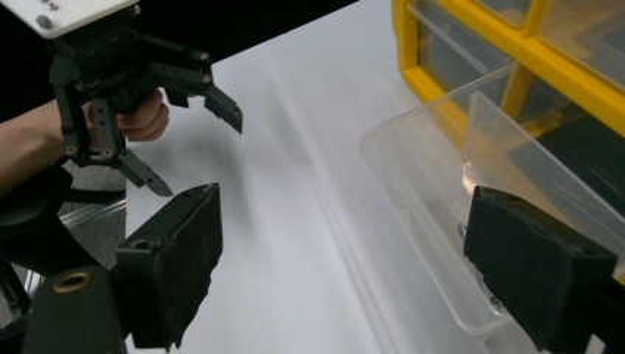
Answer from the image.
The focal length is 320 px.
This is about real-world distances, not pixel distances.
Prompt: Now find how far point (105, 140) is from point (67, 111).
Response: My estimate is 3.5 cm.

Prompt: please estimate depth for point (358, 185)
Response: About 29.8 cm from the camera.

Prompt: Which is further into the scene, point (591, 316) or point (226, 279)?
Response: Point (226, 279), by depth.

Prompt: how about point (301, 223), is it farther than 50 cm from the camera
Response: No

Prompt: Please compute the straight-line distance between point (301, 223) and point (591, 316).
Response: Looks like 23.6 cm.

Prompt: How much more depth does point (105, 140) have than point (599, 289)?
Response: The gap is 16.7 cm.

